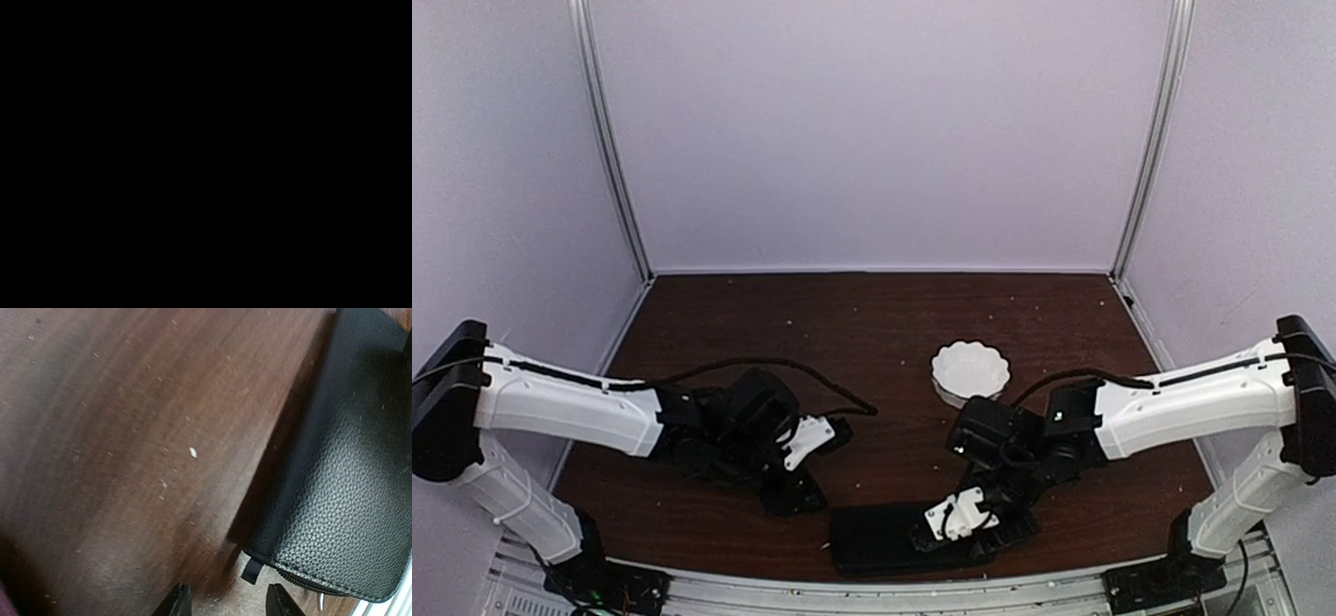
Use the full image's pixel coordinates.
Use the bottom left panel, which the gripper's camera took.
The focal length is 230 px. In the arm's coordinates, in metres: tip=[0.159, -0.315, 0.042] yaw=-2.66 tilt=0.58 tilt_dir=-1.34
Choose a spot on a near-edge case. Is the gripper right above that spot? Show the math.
Near-edge case: at (358, 476)
Going straight down, the gripper lands at: (220, 575)
Gap right in the image ≈ 0.069 m
Gap up in the image ≈ 0.054 m
Image right, in the arm's axes = (cos(yaw), sin(yaw)) = (cos(-2.66), sin(-2.66)) = (-0.886, -0.463)
Image up, in the arm's axes = (-sin(yaw), cos(yaw)) = (0.463, -0.886)
Move = gap right × image right + gap up × image up = 0.069 × (-0.886, -0.463) + 0.054 × (0.463, -0.886) = (-0.036, -0.080) m
New position = tip + move = (0.159, -0.315) + (-0.036, -0.080) = (0.123, -0.395) m
Length of the move = √((-0.036)² + (-0.080)²) = 0.088 m
Lined up (within 0.02 m)? 0.088 ≥ 0.02, so no
